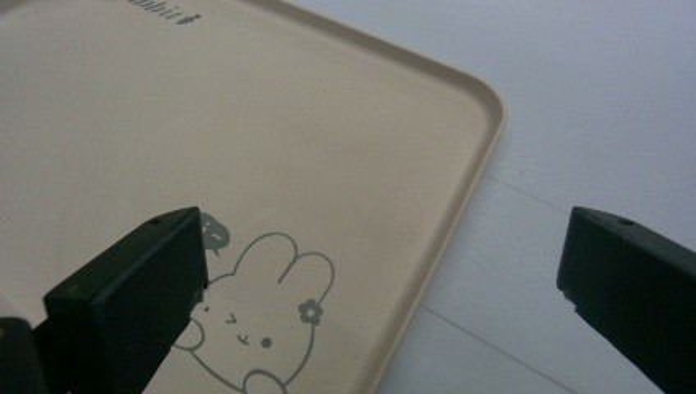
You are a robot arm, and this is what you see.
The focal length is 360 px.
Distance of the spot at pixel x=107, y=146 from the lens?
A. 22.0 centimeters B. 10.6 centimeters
A
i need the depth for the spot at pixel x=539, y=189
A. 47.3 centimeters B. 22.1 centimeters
B
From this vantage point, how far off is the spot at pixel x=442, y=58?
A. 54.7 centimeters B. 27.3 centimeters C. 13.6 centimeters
B
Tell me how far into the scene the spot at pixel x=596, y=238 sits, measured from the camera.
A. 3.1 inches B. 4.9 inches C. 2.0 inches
A
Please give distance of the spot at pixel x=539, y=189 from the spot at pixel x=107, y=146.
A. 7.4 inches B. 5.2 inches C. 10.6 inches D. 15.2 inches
C
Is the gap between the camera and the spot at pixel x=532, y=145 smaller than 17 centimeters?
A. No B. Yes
A
